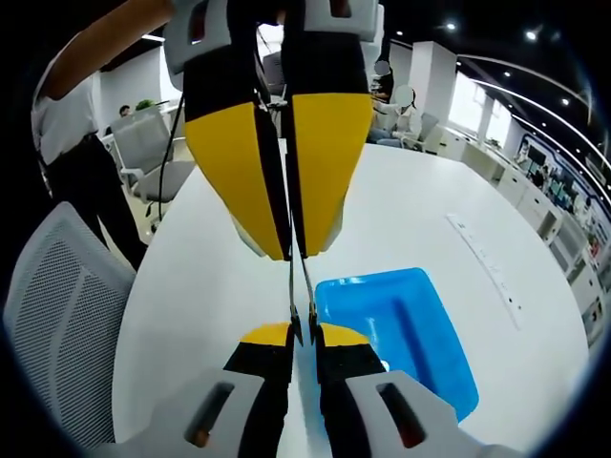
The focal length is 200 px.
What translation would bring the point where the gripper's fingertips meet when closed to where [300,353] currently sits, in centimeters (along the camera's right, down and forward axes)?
(-1.0, 5.4, 4.4)

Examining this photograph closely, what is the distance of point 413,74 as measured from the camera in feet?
9.00

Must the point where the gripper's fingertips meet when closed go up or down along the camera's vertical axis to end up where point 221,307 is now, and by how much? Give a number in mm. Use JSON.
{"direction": "down", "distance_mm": 20}

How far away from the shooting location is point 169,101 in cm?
281.1

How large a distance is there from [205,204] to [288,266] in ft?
0.68

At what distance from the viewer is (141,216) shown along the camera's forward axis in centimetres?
125.3

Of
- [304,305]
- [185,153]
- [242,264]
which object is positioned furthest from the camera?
[185,153]

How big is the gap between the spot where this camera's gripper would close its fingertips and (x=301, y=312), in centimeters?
8.2

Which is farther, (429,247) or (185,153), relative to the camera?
(185,153)

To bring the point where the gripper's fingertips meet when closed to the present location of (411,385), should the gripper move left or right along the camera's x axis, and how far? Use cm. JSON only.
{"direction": "right", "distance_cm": 3.2}

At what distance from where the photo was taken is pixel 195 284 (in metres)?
0.21

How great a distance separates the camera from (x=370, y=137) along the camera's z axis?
196.1cm

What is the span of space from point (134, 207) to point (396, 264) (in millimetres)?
1941

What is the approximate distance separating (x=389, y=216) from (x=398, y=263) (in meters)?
0.12

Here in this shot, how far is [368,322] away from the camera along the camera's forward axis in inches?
7.71

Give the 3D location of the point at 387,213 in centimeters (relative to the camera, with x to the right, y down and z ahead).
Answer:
(14.9, -3.7, 35.3)

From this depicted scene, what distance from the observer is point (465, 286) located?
23.2 centimetres

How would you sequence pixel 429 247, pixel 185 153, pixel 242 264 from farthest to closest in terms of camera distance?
pixel 185 153
pixel 429 247
pixel 242 264

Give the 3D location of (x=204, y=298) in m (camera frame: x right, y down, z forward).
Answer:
(-0.117, 0.075, 0.203)

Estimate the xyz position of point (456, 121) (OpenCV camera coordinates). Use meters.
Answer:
(3.405, -2.542, 3.104)

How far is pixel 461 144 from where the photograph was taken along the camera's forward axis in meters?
2.08

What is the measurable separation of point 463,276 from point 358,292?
0.690 ft

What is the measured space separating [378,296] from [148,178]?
149.2 centimetres

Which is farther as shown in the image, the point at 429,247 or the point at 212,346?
the point at 429,247

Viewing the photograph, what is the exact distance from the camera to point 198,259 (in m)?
0.24

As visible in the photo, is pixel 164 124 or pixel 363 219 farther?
pixel 164 124

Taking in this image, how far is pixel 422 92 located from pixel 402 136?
2375 mm
